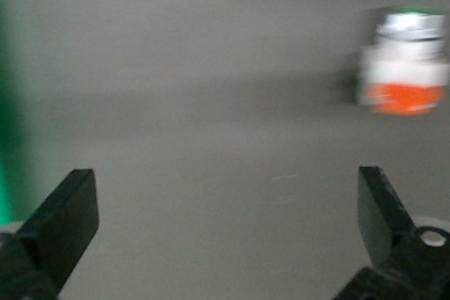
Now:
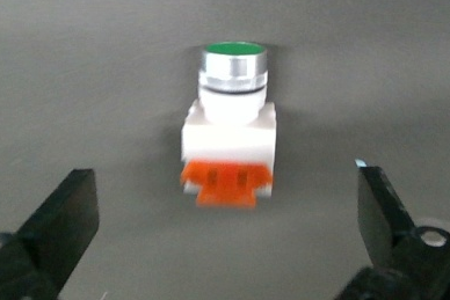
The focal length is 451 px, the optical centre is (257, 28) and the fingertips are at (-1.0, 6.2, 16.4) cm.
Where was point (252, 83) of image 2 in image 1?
[431, 34]
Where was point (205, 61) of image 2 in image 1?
[386, 19]
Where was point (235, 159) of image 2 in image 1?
[414, 84]
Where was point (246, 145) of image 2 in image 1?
[424, 74]
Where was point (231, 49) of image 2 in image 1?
[414, 10]
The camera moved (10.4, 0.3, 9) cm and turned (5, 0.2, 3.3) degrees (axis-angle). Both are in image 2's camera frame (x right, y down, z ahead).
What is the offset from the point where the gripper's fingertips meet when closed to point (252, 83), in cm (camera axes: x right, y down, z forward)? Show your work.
Match in image 1: (431, 34)
Lens distortion: small
Corrected for the turn = (431, 34) rotated by (-5, -0.2, -3.3) degrees = (431, 63)
Parallax in x = 431 − 252 = 179 px
Pixels from centre = 431 − 257 = 174 px
Depth = (focal length × move right − pixels from centre × move ahead) ÷ parallax = (451 × 10.4 − 174 × 9) ÷ 179 = (4690.4 − 1566) ÷ 179 = 3124.4 ÷ 179 = 17.5 cm
Right of the camera = (x − centre x) × depth ÷ focal length = (252 − 257) × 17.5 ÷ 451 = -0.2 cm
Down from the camera = (y − centre y) × depth ÷ focal length = (83 − 28) × 17.5 ÷ 451 = 2.1 cm
Offset = (right, down, depth) − fingertips = (-0.2, 2.1, 17.5) − (-1.0, 6.2, 16.4) = (0.8, -4.1, 1.1) cm
Between the fingers? no
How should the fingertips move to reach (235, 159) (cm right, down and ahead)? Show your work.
Match in image 1: (414, 84)
Lens distortion: small
Corrected for the turn = (414, 84) rotated by (-5, -0.2, -3.3) degrees = (419, 115)
Parallax in x = 419 − 235 = 184 px
Pixels from centre = 419 − 257 = 162 px
Depth = (focal length × move right − pixels from centre × move ahead) ÷ parallax = (451 × 10.4 − 162 × 9) ÷ 184 = (4690.4 − 1458) ÷ 184 = 3232.4 ÷ 184 = 17.6 cm
Right of the camera = (x − centre x) × depth ÷ focal length = (235 − 257) × 17.6 ÷ 451 = -0.9 cm
Down from the camera = (y − centre y) × depth ÷ focal length = (159 − 28) × 17.6 ÷ 451 = 5.1 cm
Offset = (right, down, depth) − fingertips = (-0.9, 5.1, 17.6) − (-1.0, 6.2, 16.4) = (0.1, -1.1, 1.2) cm
Between the fingers? maybe
